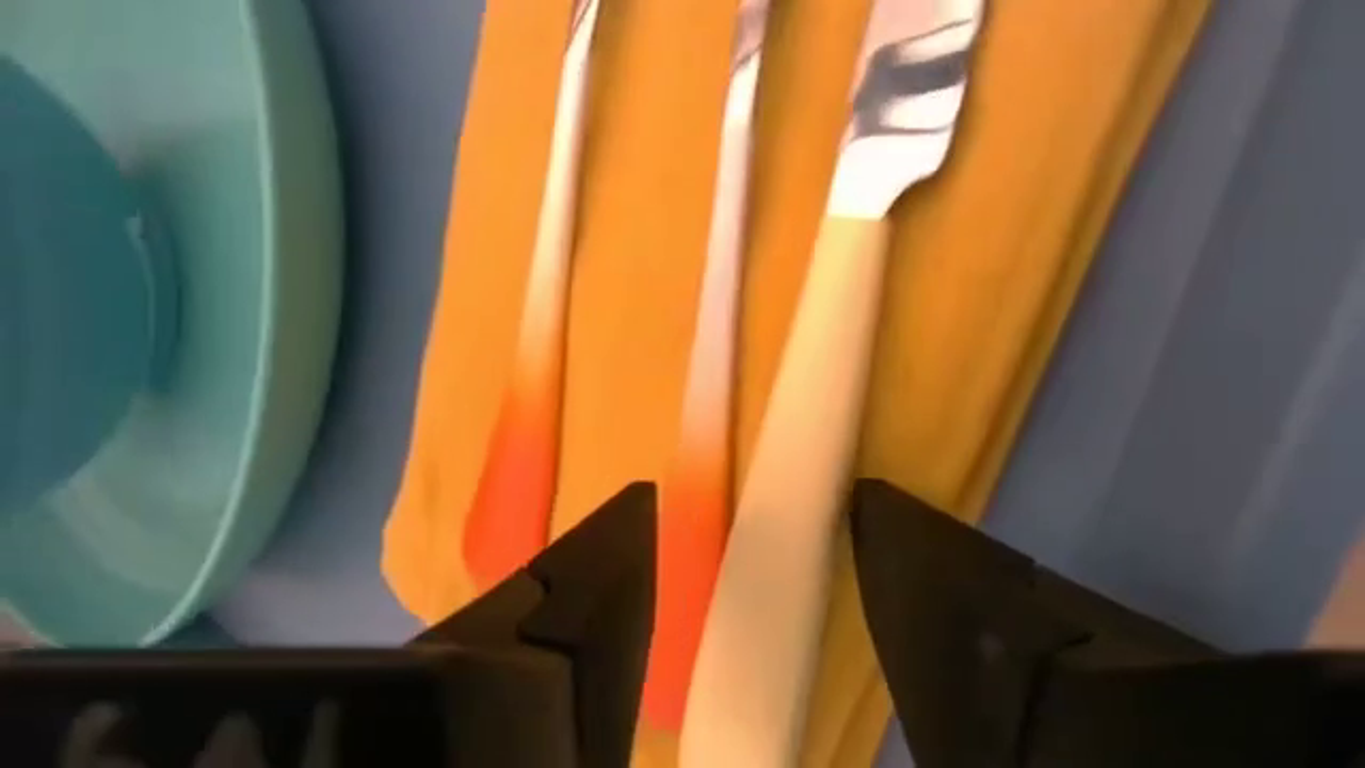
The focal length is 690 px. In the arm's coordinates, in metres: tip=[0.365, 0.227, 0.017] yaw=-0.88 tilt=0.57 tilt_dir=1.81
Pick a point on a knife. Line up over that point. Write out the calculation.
Knife: at (822, 406)
Going straight down, the gripper lands at: (752, 504)
Gap right in the picture ≈ 0.010 m
Gap up in the picture ≈ 0.017 m
Picture right, in the arm's axes = (cos(yaw), sin(yaw)) = (cos(-0.88), sin(-0.88)) = (0.637, -0.771)
Picture up, in the arm's axes = (-sin(yaw), cos(yaw)) = (0.771, 0.637)
Move = gap right × picture right + gap up × picture up = 0.010 × (0.637, -0.771) + 0.017 × (0.771, 0.637) = (0.019, 0.003) m
Target = tip + move = (0.365, 0.227) + (0.019, 0.003) = (0.384, 0.230) m
Distance to move = √(0.019² + 0.003²) = 0.019 m
Lined up before the move (within 0.02 m)? 0.019 < 0.02, so yes
